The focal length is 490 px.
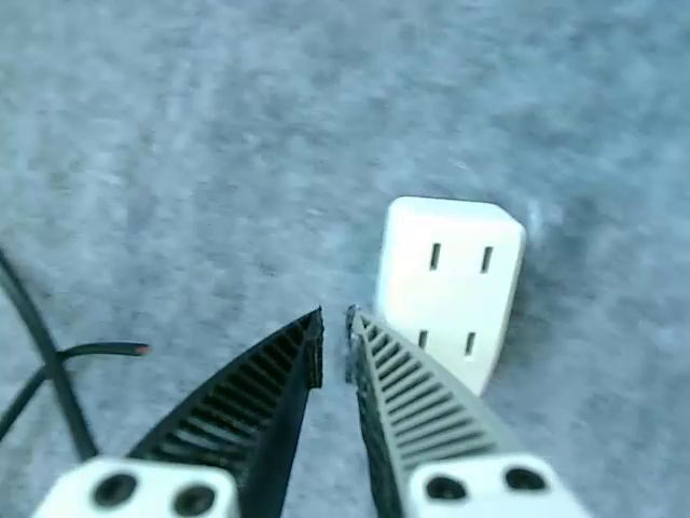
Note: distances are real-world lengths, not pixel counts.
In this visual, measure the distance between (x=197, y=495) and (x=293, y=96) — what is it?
0.095 m

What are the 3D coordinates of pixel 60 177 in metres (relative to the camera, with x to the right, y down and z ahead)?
(-0.084, -0.024, 0.145)

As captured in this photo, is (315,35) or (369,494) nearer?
(315,35)

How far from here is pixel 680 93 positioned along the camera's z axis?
114 millimetres

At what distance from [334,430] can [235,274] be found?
5.8 centimetres

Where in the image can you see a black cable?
(43, 366)

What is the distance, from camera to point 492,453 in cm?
8.1

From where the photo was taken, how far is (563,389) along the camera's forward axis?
5.43 inches

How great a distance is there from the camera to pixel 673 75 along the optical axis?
11.3 centimetres

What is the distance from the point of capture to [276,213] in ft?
0.449

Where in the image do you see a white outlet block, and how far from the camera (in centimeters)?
(449, 282), 11.5 centimeters

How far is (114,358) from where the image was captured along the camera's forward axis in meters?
0.159

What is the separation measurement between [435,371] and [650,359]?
71 millimetres

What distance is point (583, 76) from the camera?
11.6cm

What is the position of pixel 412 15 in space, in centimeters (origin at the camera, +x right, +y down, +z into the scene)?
(1.6, -5.8, 11.8)

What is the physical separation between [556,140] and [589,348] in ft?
0.186

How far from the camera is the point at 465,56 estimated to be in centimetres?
11.8

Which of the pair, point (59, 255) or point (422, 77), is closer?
point (422, 77)
